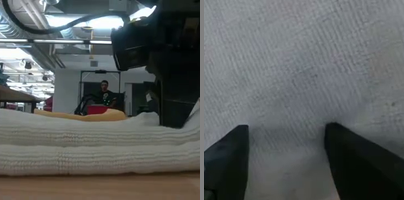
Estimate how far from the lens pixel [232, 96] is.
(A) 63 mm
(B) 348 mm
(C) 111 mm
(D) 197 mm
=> (C) 111 mm
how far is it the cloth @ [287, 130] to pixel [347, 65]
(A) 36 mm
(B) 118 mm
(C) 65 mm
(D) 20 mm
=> (A) 36 mm
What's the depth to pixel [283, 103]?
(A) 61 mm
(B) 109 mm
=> (B) 109 mm
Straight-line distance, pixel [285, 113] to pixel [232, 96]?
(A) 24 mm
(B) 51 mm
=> (A) 24 mm
